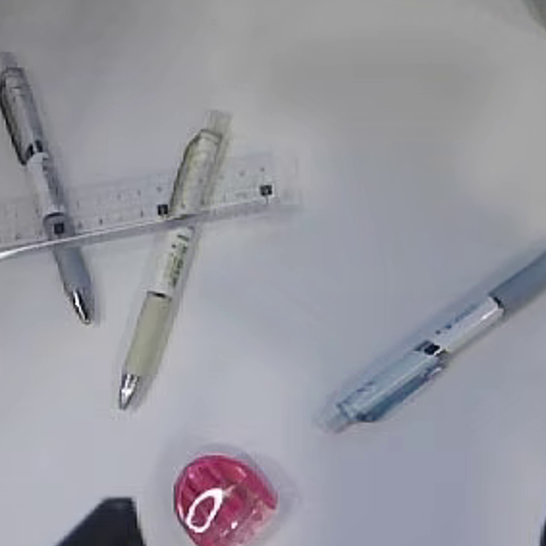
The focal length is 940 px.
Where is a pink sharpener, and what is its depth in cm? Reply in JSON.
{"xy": [226, 506], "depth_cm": 40.2}
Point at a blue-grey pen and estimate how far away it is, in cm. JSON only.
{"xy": [460, 330], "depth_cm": 41.4}
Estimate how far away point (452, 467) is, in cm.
41.0
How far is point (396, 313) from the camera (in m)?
0.429
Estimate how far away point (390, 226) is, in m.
0.440
